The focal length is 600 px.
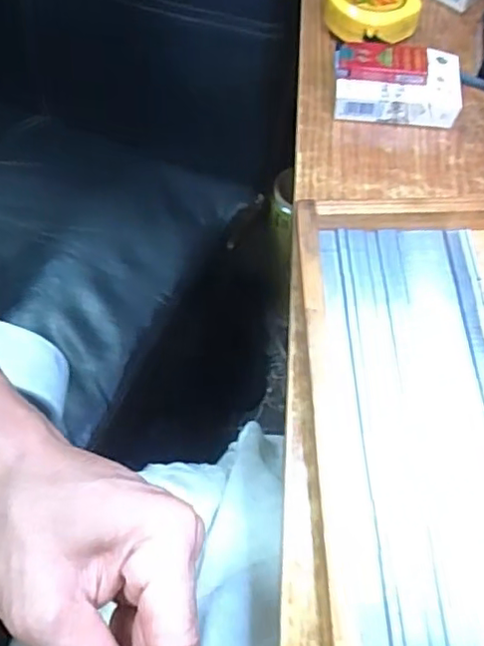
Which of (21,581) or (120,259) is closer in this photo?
(21,581)

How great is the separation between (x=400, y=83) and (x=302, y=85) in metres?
0.08

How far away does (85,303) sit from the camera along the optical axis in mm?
786

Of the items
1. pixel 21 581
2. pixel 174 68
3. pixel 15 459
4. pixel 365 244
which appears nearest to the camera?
pixel 21 581

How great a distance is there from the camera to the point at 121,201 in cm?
85.4

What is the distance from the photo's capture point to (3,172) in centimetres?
87.0

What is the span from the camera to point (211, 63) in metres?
0.83

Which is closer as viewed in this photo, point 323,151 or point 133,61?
point 323,151

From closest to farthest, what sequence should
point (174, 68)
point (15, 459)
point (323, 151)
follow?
point (15, 459) → point (323, 151) → point (174, 68)

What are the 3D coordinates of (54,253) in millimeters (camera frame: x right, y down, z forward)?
(-242, -91, 806)

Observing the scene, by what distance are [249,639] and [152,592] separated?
13.2 centimetres

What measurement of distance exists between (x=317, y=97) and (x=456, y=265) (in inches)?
7.00

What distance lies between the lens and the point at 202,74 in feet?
2.83

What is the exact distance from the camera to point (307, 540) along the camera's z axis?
0.996 feet

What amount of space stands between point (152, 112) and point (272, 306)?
15.32 inches

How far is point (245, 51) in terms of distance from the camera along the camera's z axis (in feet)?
2.60

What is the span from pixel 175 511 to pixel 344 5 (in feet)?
1.31

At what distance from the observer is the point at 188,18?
0.76 metres

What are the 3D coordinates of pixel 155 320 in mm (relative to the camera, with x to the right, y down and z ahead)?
(-109, -4, 789)

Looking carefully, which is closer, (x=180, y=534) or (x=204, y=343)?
(x=180, y=534)

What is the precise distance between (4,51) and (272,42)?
45.9 cm

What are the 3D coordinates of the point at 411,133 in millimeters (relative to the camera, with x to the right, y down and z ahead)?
(126, -141, 433)

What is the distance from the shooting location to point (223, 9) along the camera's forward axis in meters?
0.73
